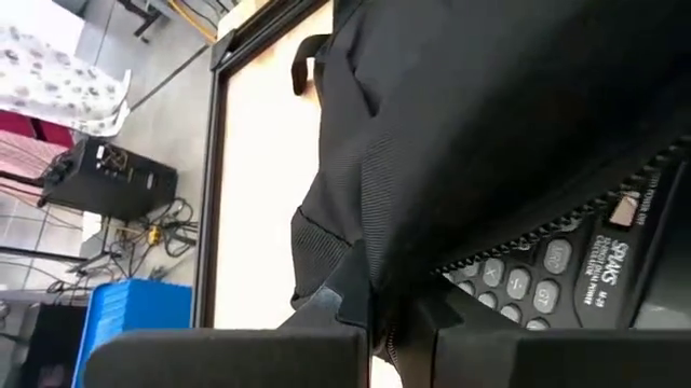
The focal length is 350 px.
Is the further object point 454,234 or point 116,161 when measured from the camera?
point 116,161

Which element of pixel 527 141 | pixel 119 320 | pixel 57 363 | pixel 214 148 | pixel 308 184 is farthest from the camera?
pixel 57 363

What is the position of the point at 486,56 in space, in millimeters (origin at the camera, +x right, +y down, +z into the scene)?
(31, -32, 79)

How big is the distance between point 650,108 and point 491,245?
0.049 meters

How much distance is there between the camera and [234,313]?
1.409ft

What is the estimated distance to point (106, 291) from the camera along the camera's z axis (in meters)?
1.301

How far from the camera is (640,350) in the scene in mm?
35

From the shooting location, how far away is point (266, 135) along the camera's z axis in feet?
1.682

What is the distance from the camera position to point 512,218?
0.090 meters

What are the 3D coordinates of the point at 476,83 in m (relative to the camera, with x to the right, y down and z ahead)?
(0.029, -0.026, 0.078)

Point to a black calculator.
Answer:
(571, 268)

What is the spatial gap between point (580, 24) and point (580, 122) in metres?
0.022

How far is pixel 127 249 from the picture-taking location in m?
2.354

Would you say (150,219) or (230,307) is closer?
(230,307)

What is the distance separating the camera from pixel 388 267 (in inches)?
3.16

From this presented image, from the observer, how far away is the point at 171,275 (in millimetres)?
1948

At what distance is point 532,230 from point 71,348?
2.361 metres

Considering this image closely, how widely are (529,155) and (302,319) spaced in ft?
0.213
